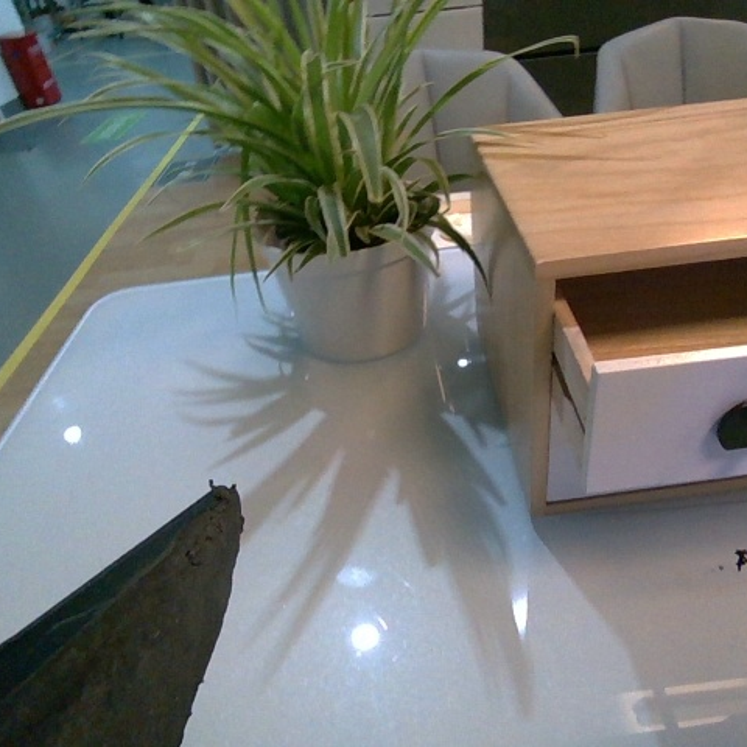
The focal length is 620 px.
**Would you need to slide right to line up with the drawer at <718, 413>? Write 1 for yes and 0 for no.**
1

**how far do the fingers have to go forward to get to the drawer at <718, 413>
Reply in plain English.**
For the fingertips to be even with the drawer at <718, 413>, the arm must advance 16.8 cm.

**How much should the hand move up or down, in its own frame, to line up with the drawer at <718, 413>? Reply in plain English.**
The TCP, moving up or down in the end effector's frame to center on the drawer at <718, 413>, needs to go 8.9 cm down.

